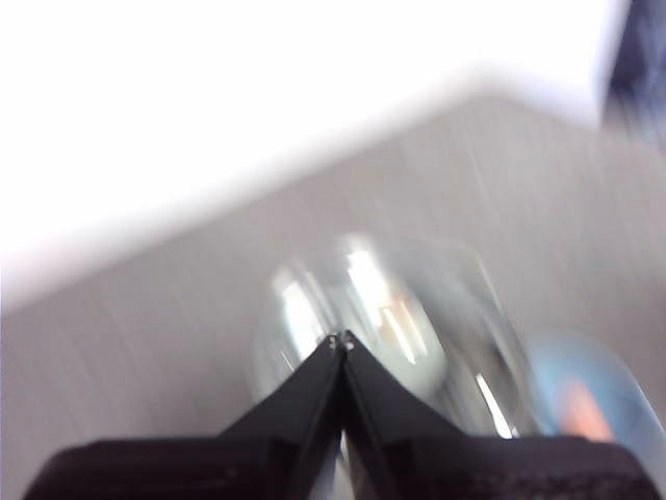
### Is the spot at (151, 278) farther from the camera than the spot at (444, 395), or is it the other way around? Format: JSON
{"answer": "spot at (151, 278)"}

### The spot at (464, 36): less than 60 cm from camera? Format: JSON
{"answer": false}

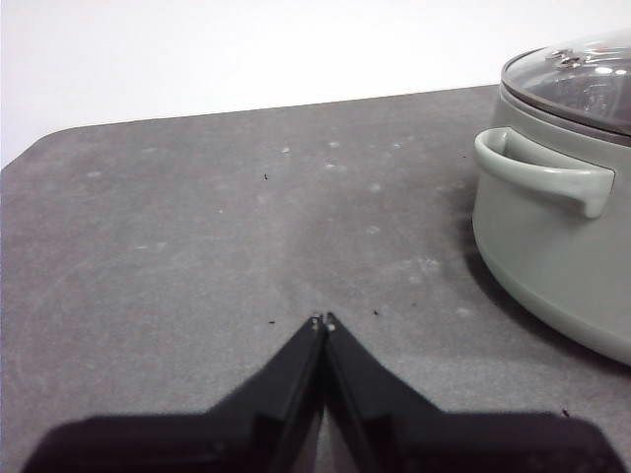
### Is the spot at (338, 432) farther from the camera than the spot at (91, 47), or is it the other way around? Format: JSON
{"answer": "spot at (91, 47)"}

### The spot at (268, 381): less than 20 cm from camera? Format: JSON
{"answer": true}

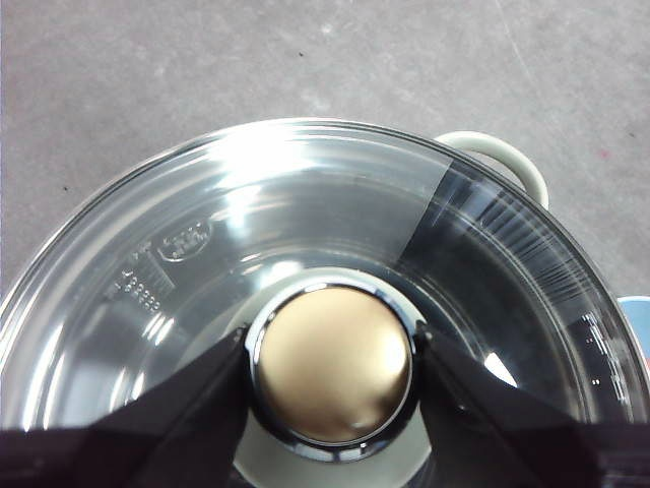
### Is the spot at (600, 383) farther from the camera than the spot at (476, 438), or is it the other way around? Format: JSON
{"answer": "spot at (600, 383)"}

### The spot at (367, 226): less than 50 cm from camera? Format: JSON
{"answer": true}

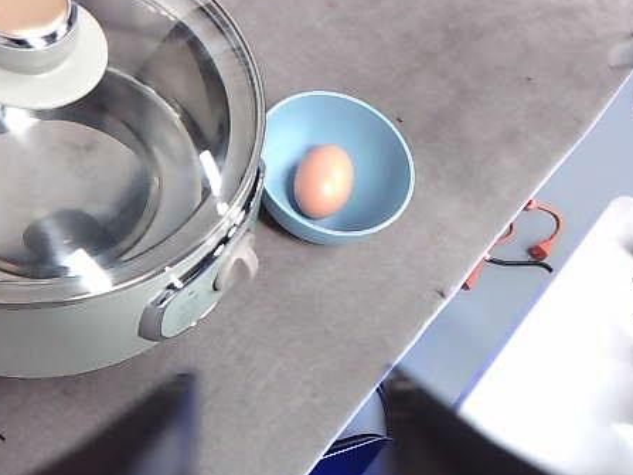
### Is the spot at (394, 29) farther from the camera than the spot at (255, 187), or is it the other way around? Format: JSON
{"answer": "spot at (394, 29)"}

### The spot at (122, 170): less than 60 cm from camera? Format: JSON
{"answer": true}

